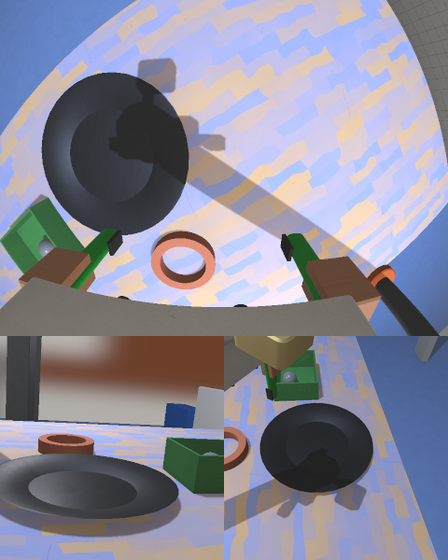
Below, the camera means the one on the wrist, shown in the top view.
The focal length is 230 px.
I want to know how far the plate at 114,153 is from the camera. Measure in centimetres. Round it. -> 32 centimeters
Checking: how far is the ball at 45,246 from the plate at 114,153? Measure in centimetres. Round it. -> 23 centimeters
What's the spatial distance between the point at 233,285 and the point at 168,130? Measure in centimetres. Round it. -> 30 centimeters
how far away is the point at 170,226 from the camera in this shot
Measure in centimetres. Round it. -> 36 centimeters
